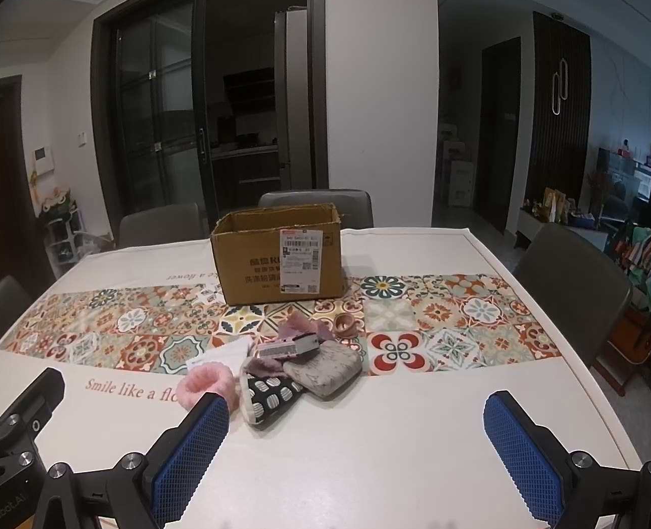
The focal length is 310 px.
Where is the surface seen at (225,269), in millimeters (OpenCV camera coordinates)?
(-183, 5, 552)

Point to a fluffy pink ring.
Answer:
[202,384]

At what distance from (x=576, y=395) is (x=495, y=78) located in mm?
3476

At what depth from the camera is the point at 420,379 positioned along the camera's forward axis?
39.4 cm

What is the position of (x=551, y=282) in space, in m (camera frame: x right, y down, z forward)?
(0.505, 0.025, 0.564)

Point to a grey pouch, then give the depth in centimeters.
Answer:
[323,368], 38.9 centimeters

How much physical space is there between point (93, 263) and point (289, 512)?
1086mm

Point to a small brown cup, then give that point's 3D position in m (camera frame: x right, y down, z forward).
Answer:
(344, 324), at (0.032, 0.102, 0.519)

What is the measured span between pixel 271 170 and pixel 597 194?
3.427 meters

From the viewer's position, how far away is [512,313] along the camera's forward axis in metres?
0.509

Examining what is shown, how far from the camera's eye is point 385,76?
1384 mm

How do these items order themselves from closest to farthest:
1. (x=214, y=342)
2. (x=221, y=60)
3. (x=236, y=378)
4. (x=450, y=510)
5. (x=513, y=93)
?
(x=450, y=510) < (x=236, y=378) < (x=214, y=342) < (x=513, y=93) < (x=221, y=60)

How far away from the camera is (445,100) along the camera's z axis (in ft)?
11.245

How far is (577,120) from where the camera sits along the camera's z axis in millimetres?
1861

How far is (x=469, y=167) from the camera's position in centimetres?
335.2

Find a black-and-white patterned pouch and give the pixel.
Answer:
(265, 397)

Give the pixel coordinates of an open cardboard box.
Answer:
[279, 255]

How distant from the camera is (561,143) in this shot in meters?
2.006

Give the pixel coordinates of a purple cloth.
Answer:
(300, 326)

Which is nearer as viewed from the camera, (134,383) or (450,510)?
(450,510)

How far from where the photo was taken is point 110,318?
0.586 m

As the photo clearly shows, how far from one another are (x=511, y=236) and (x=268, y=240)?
9.149 feet

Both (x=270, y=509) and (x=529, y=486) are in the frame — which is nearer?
(x=529, y=486)
